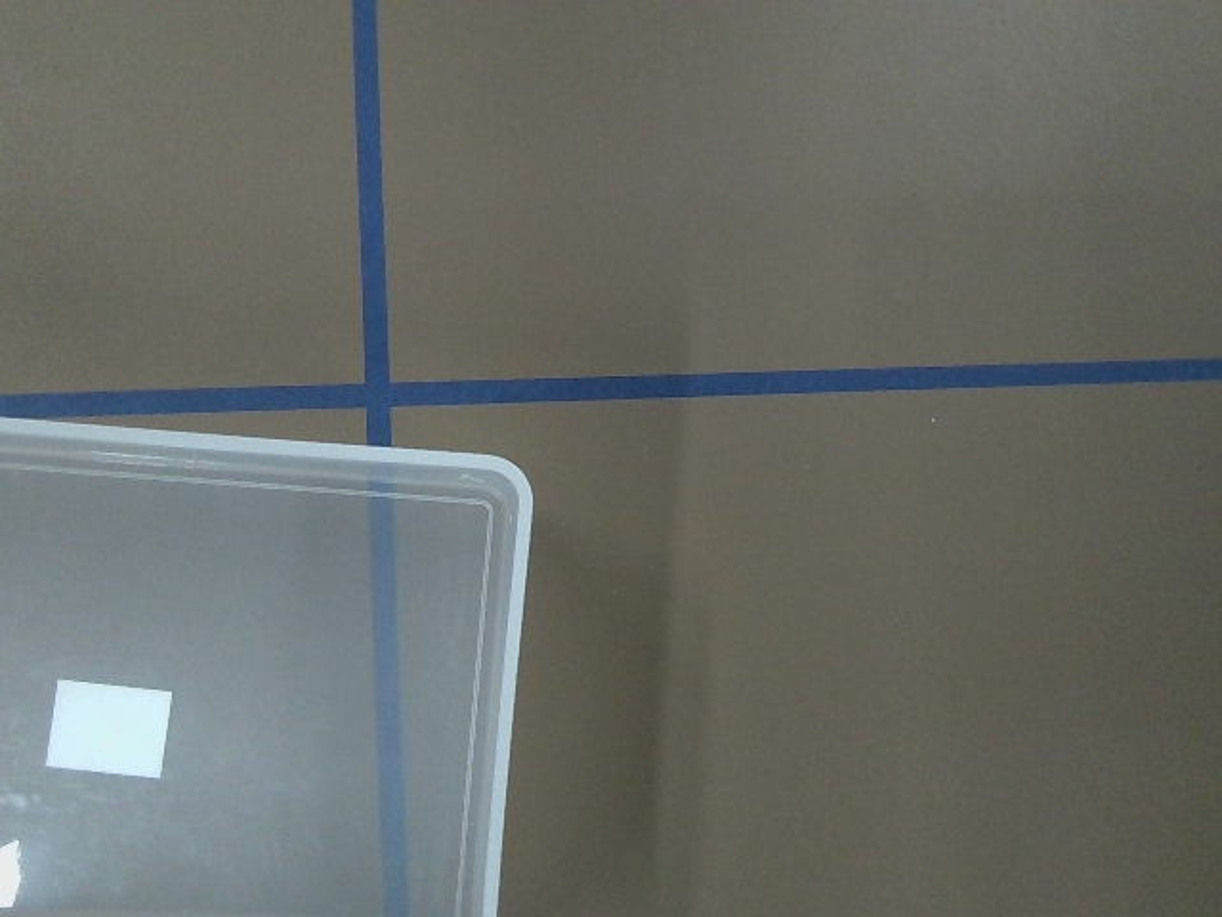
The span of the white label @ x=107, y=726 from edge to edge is 4.4 cm.
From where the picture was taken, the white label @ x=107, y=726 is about 35.5 cm away.
